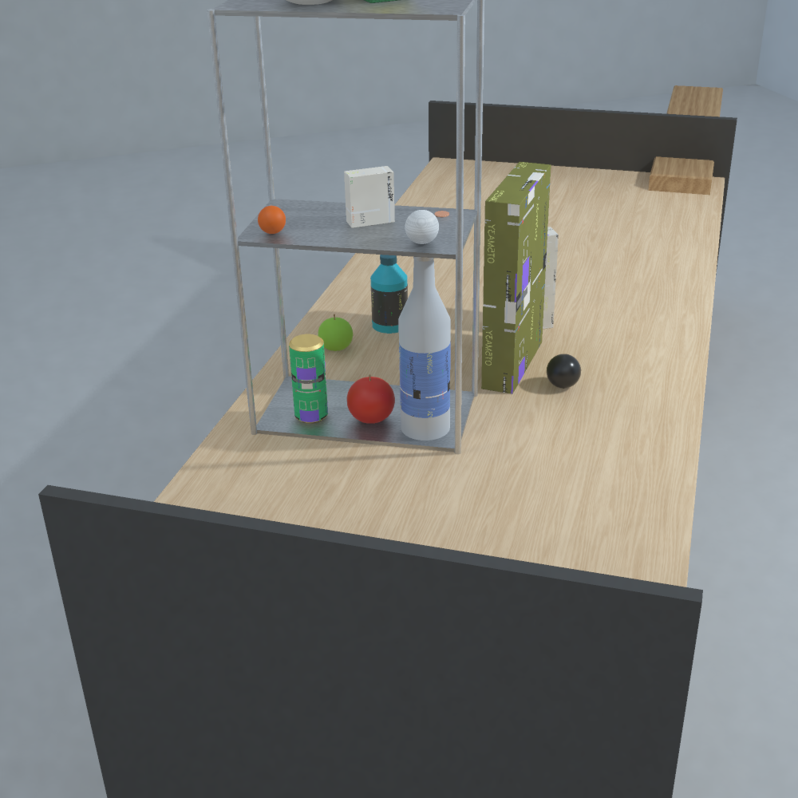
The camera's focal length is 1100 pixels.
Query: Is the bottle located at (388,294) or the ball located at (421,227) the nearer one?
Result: the ball
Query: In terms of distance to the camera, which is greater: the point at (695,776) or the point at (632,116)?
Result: the point at (632,116)
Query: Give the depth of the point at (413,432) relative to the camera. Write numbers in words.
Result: one hundred sixty-seven centimetres
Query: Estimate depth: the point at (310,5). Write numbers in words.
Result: one hundred forty-one centimetres
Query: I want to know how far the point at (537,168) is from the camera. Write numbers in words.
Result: one hundred seventy-seven centimetres
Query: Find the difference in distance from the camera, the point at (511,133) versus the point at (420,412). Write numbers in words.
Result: one hundred fourteen centimetres
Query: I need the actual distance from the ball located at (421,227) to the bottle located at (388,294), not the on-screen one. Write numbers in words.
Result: forty-seven centimetres
